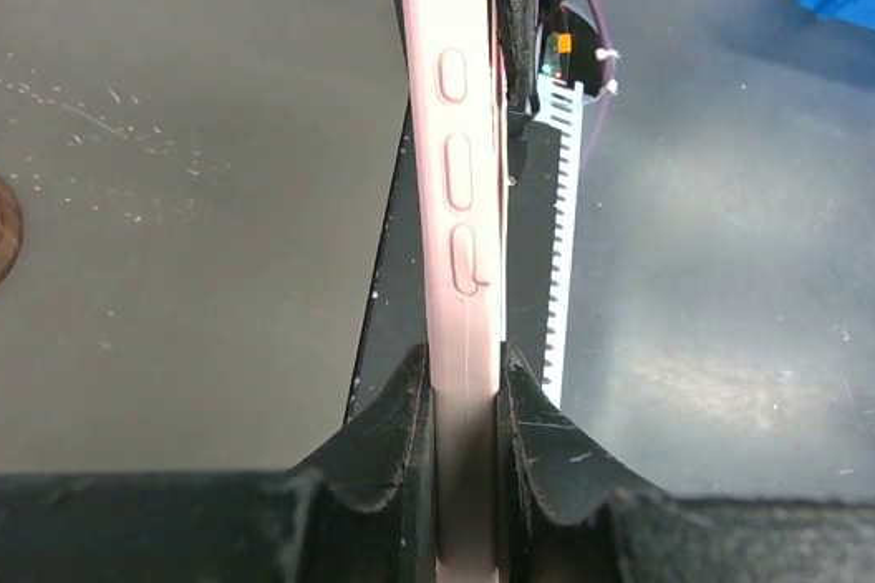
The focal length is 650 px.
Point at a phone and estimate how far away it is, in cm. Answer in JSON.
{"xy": [453, 53], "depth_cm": 9.3}
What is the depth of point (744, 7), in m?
0.60
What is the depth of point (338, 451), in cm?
8.6
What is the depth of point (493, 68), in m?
0.10
